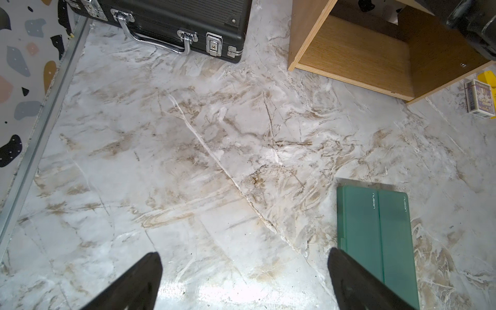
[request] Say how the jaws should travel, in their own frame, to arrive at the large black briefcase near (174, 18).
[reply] Left 0.110 m; up 0.151 m; forward 0.275 m
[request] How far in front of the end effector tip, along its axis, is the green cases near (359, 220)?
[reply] 0.167 m
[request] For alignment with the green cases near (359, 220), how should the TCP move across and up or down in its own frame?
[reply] Right 0.202 m; down 0.137 m
